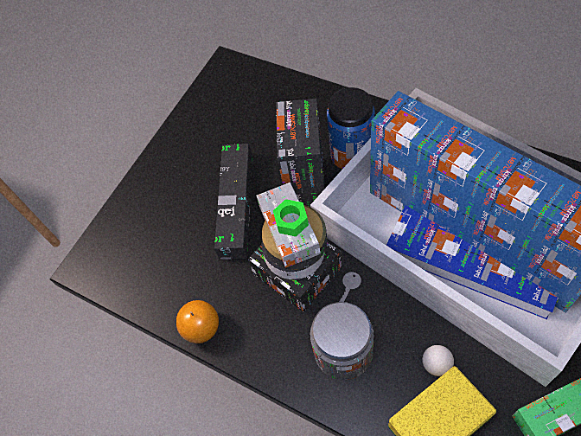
How much distance separates the camera from the jar located at x=348, y=124?
A) 889 millimetres
B) 365 millimetres
C) 570 millimetres

A) 889 millimetres

How much distance separates the camera from the nut located at x=287, y=209?
A) 778 millimetres
B) 1523 millimetres

A) 778 millimetres

How much distance separates the camera from pixel x=536, y=36?
A) 2244 millimetres
B) 4902 millimetres

A) 2244 millimetres

How much distance separates the camera from the box located at x=300, y=148?
A) 1295 millimetres
B) 841 millimetres

B) 841 millimetres

How much distance separates the camera from the key located at x=350, y=283?
A) 471 millimetres
B) 129 millimetres
C) 901 millimetres
D) 247 millimetres

C) 901 millimetres

How much distance separates the camera from pixel x=458, y=322?
A) 561 millimetres
B) 843 millimetres
C) 1266 millimetres

B) 843 millimetres

How far is pixel x=87, y=236 from me, looking through this camera?
A) 1699 millimetres
B) 334 millimetres
C) 574 millimetres
D) 988 millimetres

D) 988 millimetres

